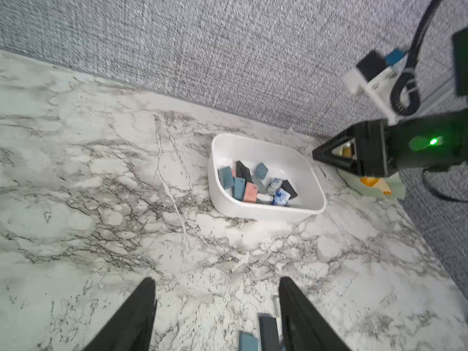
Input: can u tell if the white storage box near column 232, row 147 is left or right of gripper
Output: Right
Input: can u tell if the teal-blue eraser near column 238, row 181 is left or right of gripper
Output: Right
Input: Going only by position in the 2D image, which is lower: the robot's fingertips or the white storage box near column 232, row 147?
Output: The robot's fingertips
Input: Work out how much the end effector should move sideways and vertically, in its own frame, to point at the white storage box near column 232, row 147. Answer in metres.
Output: Right by 0.043m, down by 0.078m
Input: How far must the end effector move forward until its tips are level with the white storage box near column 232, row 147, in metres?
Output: Approx. 0.359m
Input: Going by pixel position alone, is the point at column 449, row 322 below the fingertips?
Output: Yes
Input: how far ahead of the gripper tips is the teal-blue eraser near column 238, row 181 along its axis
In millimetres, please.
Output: Approx. 299mm
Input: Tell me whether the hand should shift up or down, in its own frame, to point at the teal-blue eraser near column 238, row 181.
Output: Down
